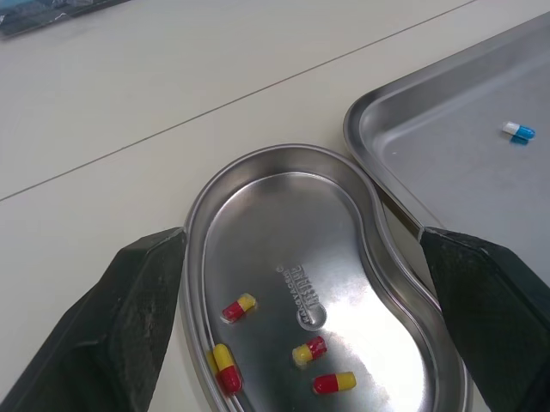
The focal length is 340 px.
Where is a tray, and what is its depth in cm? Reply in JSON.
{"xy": [290, 212], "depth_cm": 19.9}
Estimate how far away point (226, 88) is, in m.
0.274
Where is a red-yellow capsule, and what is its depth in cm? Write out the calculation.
Position in the image: (229, 377)
Edges: (216, 345), (236, 391)
Apparent size = √((236 - 216)² + (391 - 345)²) = 50 px
Actual size ≈ 2.1 cm
Distance from the camera = focal length · actual size / apparent size = 340 · 2.1 / 50 = 14.3 cm
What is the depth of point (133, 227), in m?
0.204
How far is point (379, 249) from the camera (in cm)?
17.6
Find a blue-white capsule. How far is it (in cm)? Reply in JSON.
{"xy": [514, 129], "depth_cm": 23.2}
